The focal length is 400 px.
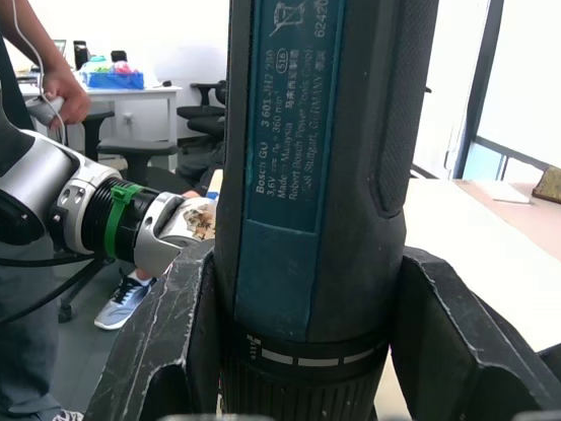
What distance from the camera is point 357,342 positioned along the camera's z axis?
0.243 ft

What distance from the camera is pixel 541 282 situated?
39.2cm

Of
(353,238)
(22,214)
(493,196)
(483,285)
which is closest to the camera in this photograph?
(353,238)

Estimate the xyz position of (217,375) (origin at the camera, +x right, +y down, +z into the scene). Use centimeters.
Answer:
(-1.2, 3.2, 7.7)

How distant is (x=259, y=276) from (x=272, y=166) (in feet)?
0.065

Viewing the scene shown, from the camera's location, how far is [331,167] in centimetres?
6.1

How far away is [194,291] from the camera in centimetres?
6.7

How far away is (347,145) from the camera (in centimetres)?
6.1

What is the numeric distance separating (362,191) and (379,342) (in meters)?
0.033

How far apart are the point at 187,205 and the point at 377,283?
0.672ft

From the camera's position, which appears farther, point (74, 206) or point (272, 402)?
point (74, 206)

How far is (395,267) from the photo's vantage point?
0.074 m

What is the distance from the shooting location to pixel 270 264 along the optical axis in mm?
68

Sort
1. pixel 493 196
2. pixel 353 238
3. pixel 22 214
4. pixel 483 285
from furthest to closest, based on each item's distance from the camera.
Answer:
pixel 493 196
pixel 483 285
pixel 22 214
pixel 353 238

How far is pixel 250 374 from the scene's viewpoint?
78 mm

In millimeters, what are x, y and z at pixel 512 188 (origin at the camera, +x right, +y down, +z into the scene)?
(392, -37, 675)

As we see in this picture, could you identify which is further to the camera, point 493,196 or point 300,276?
point 493,196

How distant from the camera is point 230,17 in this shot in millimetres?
62

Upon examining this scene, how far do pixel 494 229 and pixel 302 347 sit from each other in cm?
51.1

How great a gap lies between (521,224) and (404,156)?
0.556 meters

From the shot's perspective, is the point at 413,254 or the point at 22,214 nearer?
the point at 413,254

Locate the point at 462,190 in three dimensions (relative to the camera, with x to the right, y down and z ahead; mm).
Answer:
(295, -33, 651)
